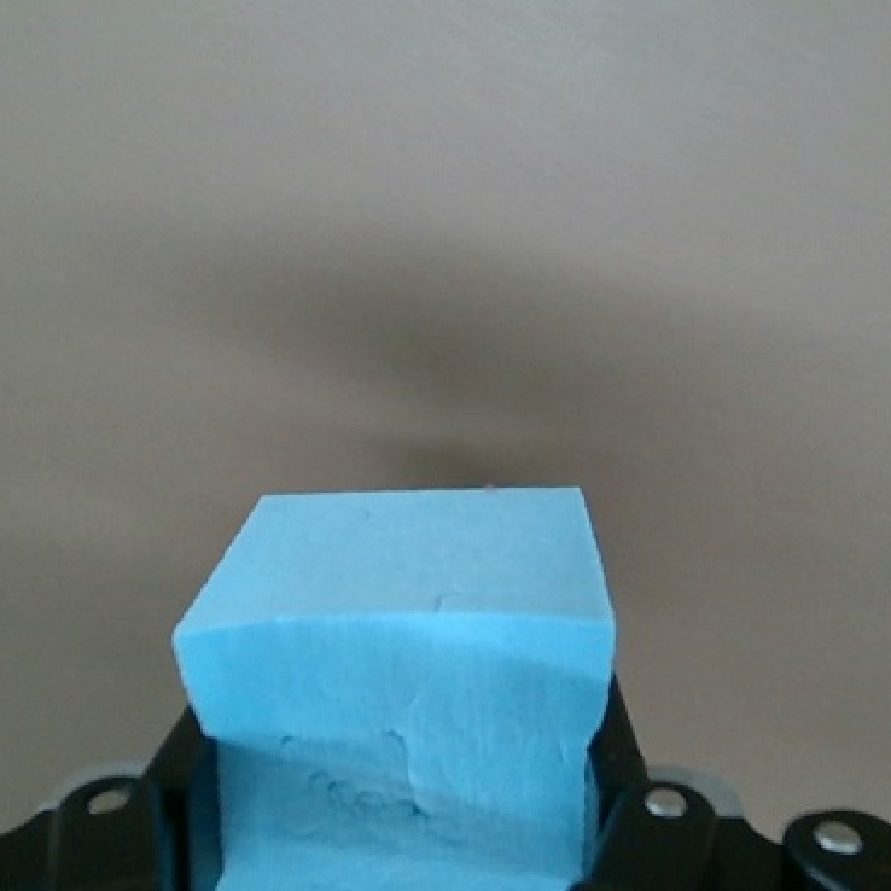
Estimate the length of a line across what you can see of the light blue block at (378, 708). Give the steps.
Actual size ~ 5.8 cm
Opposite edges: (194, 708), (602, 708)
Apparent size = 602 - 194 = 408 px
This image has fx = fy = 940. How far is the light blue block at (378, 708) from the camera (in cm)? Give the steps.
Depth = focal length * actual size / apparent size = 940 * 5.8 / 408 = 13.4 cm
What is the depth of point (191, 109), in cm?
27.9
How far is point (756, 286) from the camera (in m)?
0.289
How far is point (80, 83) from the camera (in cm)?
27.8
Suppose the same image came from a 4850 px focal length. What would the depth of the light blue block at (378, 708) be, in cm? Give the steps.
Depth = focal length * actual size / apparent size = 4850 * 5.8 / 408 = 68.9 cm
